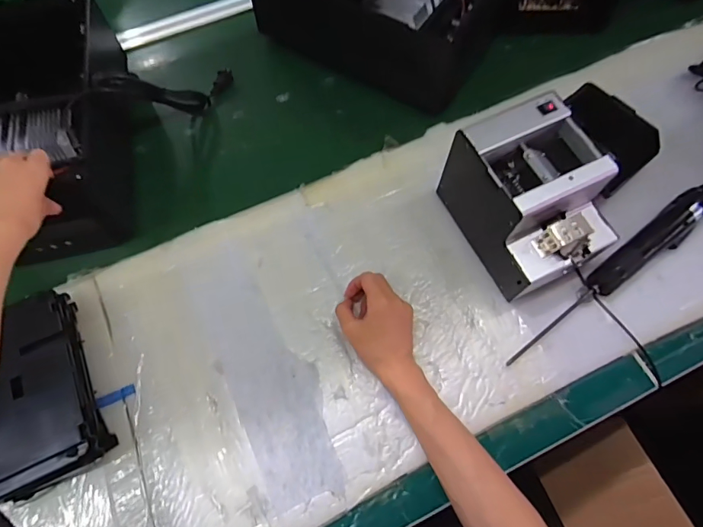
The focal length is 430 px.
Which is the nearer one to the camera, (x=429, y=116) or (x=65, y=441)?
(x=65, y=441)

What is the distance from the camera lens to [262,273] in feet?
1.858

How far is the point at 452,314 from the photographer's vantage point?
1.788 ft

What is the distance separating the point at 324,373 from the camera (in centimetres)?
51.9

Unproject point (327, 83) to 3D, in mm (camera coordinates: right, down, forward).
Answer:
(-39, -300, 720)

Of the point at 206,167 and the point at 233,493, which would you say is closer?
the point at 233,493

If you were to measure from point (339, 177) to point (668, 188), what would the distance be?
507mm

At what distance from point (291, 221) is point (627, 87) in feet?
1.877

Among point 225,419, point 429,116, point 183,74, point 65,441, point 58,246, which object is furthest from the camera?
point 183,74

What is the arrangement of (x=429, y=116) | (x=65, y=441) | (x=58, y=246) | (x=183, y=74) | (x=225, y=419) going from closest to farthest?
(x=65, y=441), (x=225, y=419), (x=58, y=246), (x=429, y=116), (x=183, y=74)

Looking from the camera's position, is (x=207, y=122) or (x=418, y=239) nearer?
(x=418, y=239)

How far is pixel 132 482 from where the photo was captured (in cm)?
47.4

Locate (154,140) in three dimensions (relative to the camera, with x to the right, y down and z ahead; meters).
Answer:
(-0.308, -0.192, 0.675)

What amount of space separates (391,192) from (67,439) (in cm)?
47.6

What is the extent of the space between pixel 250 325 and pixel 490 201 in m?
0.321

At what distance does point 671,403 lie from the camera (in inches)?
44.75

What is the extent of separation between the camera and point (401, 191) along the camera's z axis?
2.001 feet

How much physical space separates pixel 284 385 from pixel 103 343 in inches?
9.11

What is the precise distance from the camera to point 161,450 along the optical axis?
48.6 centimetres

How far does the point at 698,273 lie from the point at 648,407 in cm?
82.9

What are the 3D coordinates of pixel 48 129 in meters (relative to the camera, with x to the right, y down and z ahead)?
(-0.380, -0.169, 0.541)

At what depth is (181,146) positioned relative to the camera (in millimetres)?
674

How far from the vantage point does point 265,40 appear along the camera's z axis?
73.8cm
